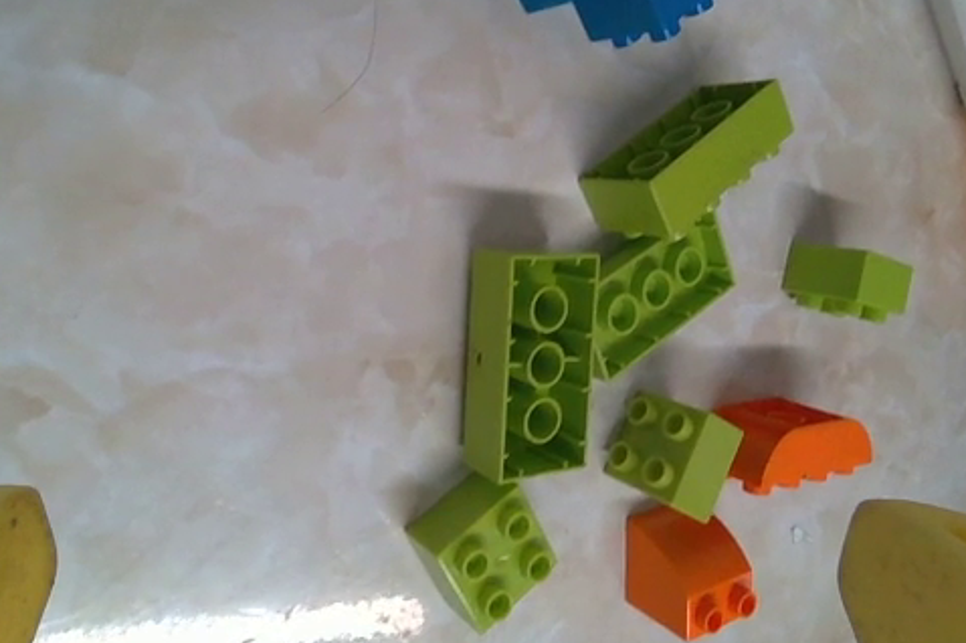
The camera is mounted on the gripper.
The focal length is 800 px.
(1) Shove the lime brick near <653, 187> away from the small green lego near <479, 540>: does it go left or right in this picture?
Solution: right
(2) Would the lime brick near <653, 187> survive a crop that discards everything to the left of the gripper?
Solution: yes
